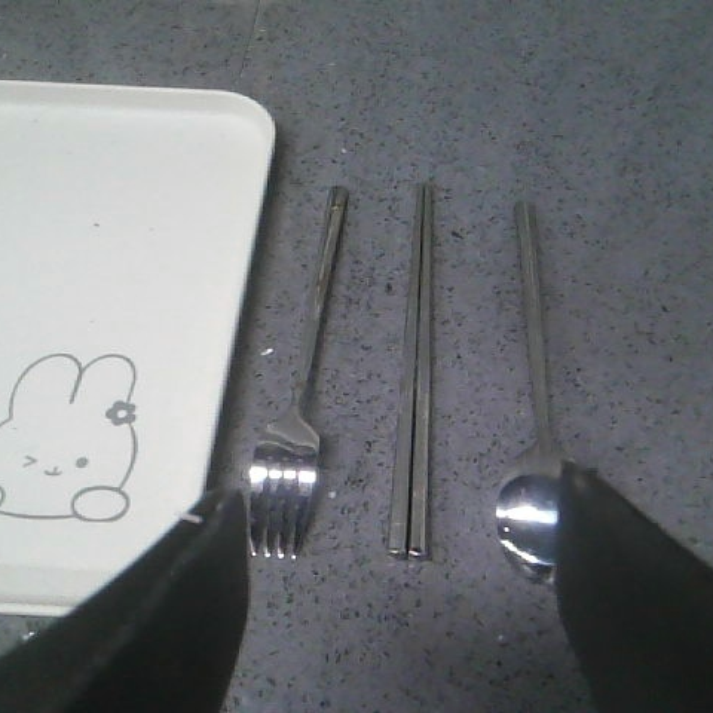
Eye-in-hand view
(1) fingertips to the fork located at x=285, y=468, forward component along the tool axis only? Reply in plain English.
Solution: Around 14.6cm to go.
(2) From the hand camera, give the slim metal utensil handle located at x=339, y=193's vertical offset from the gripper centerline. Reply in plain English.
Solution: 1.1cm up in the tool frame.
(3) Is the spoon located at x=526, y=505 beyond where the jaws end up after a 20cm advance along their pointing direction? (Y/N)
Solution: N
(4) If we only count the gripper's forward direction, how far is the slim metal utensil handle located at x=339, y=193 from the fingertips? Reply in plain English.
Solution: Estimated 26.7cm.
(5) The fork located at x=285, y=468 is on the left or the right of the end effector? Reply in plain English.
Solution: Confirmed: left.
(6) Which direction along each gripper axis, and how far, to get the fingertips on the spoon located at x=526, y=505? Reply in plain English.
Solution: Move the gripper 4.6cm to the right, 8.3cm down and 13.7cm forward.
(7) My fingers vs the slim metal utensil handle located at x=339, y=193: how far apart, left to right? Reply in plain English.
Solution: Looks like 3.1cm to the left.
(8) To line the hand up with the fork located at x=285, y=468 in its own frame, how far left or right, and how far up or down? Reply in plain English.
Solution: In gripper coordinates, pointing the fingers straight at the fork located at x=285, y=468 calls for a shift of 4.5cm to the left and 7.3cm down.
